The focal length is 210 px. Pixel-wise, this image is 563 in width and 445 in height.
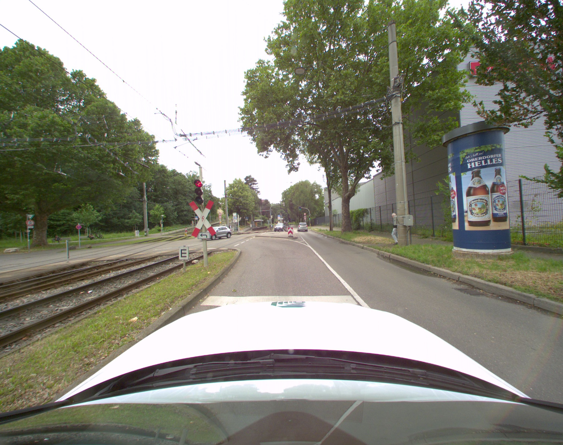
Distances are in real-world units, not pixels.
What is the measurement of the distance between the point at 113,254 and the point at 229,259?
12.1 meters

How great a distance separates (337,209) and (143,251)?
44.9 meters

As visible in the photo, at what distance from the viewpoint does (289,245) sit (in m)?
14.5

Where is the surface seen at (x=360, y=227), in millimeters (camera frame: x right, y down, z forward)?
(9624, 755, 27011)

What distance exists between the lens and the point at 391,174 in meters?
14.5

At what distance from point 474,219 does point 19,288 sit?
14.8m

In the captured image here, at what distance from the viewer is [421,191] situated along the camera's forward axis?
18586mm

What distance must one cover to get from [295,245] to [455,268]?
9.42 m

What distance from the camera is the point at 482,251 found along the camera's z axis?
21.0ft

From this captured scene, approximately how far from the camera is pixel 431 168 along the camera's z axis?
679 inches

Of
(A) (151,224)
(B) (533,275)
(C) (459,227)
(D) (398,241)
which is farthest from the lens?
(A) (151,224)

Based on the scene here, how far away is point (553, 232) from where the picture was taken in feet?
23.8

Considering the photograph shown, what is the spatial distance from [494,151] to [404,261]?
171 inches

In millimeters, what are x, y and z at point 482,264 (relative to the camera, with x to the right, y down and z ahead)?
(5352, 1162, 5721)

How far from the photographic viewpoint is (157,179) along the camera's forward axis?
6342 cm

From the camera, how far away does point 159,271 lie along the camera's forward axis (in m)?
8.28

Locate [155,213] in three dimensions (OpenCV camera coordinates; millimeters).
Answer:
(-32098, -1970, 51938)

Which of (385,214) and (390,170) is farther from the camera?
(385,214)

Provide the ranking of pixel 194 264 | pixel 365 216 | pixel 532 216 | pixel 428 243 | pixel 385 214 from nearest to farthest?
pixel 194 264
pixel 428 243
pixel 532 216
pixel 385 214
pixel 365 216

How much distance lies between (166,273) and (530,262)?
36.0 feet

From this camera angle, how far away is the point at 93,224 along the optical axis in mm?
46967

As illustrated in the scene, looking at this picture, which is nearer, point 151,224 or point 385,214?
point 385,214

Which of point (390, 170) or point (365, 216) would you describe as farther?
point (365, 216)
